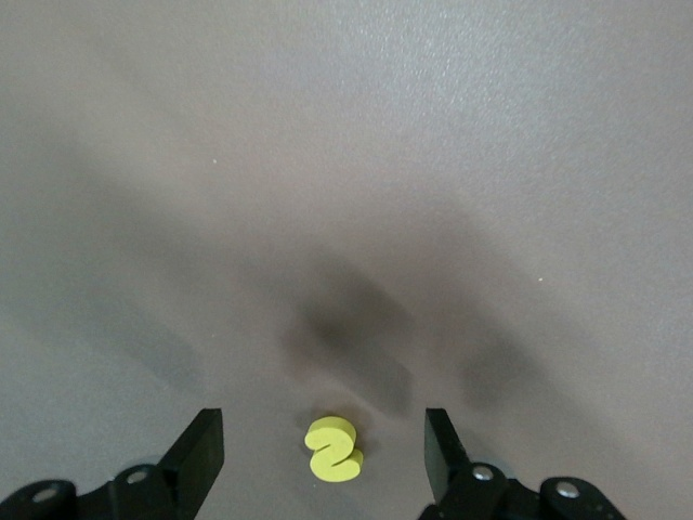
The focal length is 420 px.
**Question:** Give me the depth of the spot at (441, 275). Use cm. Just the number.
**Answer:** 14.9

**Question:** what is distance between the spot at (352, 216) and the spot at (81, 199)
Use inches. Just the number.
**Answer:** 4.1

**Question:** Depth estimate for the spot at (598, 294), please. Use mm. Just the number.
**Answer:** 143

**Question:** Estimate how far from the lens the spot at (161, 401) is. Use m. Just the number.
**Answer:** 0.177

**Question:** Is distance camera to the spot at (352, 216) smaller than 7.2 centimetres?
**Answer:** no

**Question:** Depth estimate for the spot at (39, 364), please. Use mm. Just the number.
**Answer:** 181

